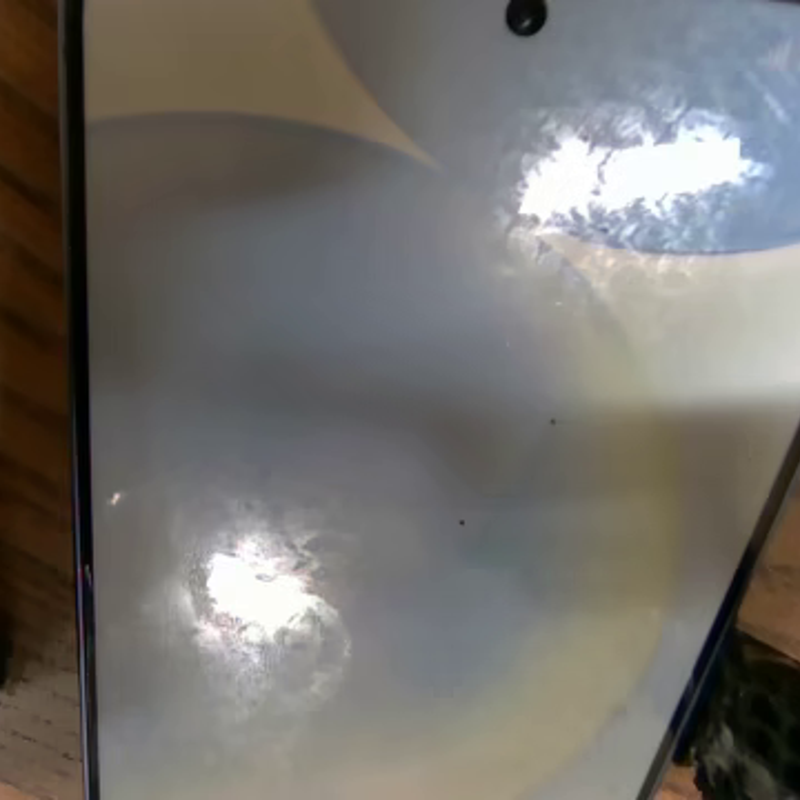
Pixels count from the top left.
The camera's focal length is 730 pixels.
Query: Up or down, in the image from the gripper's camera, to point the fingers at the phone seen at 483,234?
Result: Camera frame says up.
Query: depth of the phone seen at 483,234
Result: Roughly 7.2 centimeters.
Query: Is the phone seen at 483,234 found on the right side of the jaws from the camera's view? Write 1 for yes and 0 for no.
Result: 1
